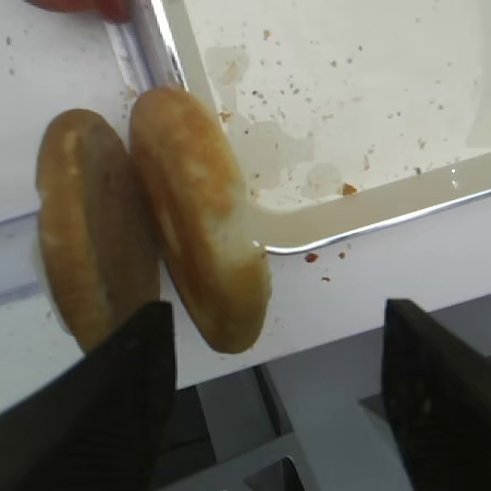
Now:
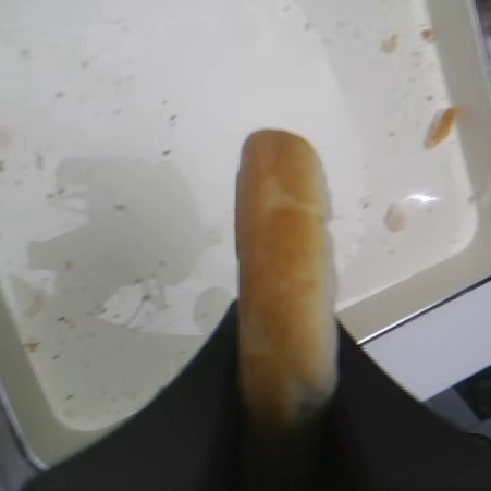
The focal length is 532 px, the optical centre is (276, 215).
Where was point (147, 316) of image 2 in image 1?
[335, 105]
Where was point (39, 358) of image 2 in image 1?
[230, 129]
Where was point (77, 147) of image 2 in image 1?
out of view
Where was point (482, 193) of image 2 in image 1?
out of view
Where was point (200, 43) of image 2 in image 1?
out of view
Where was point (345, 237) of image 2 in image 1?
out of view
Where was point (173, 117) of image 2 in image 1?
out of view
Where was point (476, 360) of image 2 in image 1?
out of view
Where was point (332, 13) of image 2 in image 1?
out of view
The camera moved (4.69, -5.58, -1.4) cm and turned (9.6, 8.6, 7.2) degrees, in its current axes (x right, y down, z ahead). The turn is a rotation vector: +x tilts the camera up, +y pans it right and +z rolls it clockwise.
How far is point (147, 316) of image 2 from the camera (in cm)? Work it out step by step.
Same point in image 1: (335, 105)
Lens distortion: small
Corrected for the turn = (335, 105) rotated by (-9.6, -8.6, -7.2) degrees = (246, 194)
Shift in y = 194 - 316 = -122 px
Pixels from centre = 194 - 215 = -21 px
Depth = (focal length × move down - pixels from centre × move ahead) / shift = (532 × (-5.58) - (-21) × (-1.4)) / (-122) = (-2968.56 - 29.4) / (-122) = -2997.96 / (-122) = 24.6 cm
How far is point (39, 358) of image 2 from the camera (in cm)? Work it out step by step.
Same point in image 1: (230, 129)
Lens distortion: small
Corrected for the turn = (230, 129) rotated by (-9.6, -8.6, -7.2) degrees = (144, 229)
Shift in y = 229 - 358 = -129 px
Pixels from centre = 229 - 215 = 14 px
Depth = (focal length × move down - pixels from centre × move ahead) / shift = (532 × (-5.58) - 14 × (-1.4)) / (-129) = (-2968.56 - (-19.6)) / (-129) = -2948.96 / (-129) = 22.9 cm
